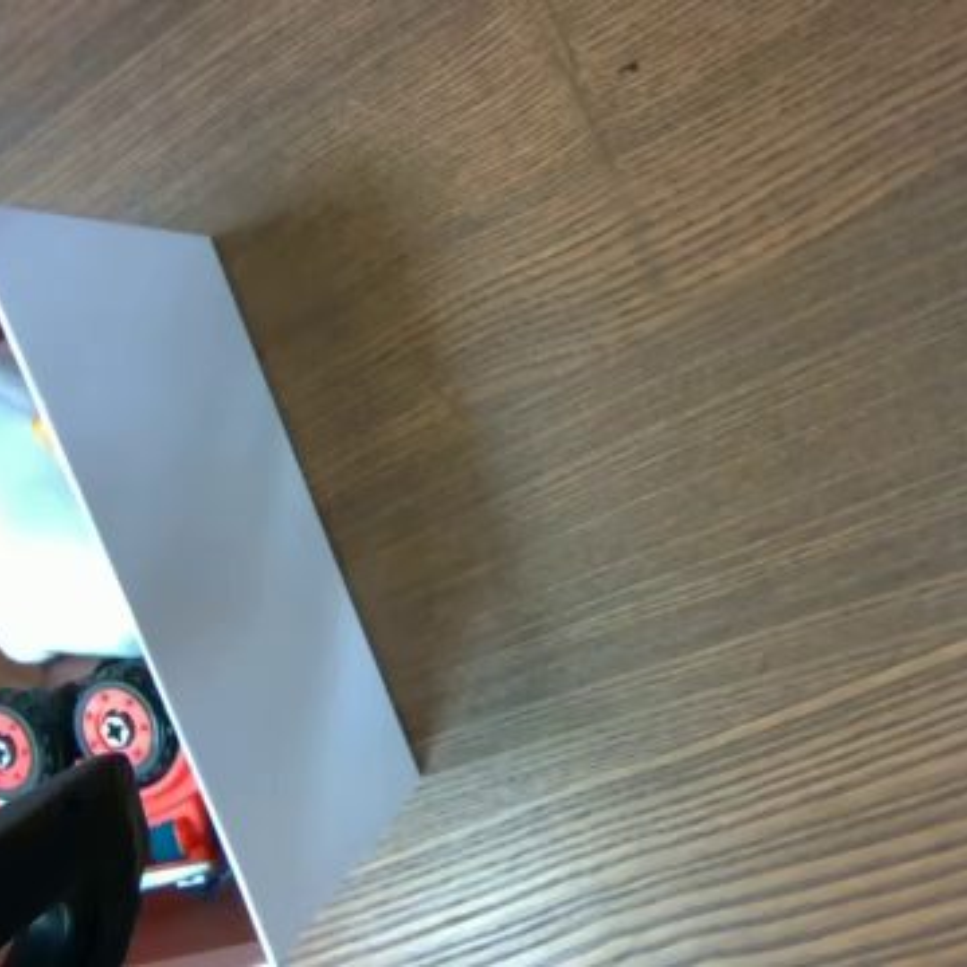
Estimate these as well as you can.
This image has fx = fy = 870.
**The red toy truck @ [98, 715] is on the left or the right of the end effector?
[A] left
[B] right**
A

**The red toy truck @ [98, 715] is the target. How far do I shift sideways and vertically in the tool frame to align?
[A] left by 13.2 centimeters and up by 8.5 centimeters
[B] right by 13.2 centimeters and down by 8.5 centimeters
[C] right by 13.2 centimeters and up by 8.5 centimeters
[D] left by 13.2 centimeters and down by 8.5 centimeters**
D

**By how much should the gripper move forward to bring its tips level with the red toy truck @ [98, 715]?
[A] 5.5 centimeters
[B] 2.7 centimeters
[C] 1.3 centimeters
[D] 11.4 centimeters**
D

